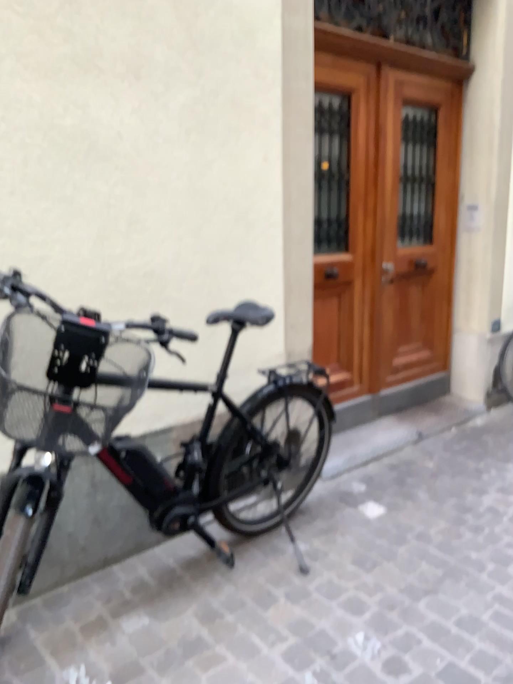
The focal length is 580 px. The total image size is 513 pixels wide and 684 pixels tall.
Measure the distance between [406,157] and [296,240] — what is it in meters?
1.32

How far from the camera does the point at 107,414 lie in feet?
4.66

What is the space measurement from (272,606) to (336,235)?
6.68 ft

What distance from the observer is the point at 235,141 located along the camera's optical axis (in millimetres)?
2398

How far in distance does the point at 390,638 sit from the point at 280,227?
1699mm

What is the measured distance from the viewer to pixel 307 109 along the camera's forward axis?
2.61 m

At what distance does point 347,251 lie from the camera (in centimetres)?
338

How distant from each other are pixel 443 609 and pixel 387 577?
0.24m

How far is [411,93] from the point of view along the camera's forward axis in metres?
3.51

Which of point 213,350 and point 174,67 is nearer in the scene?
point 174,67

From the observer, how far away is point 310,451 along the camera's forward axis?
277 cm

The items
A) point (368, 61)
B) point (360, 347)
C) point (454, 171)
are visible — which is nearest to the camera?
point (368, 61)

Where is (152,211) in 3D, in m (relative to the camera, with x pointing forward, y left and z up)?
(2.21, 0.40, 0.49)

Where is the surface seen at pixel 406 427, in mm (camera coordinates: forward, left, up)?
(3596, -924, -544)

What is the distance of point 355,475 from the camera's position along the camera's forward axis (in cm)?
301

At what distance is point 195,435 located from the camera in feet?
7.18

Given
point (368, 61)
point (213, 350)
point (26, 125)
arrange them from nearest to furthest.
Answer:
point (26, 125), point (213, 350), point (368, 61)

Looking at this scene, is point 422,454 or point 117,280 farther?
point 422,454

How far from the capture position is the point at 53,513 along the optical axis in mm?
1683

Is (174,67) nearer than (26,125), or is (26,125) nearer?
(26,125)

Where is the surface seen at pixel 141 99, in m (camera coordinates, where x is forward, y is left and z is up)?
(2.10, 0.42, 0.88)

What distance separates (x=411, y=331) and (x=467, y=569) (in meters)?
1.94

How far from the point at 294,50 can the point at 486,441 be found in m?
2.39
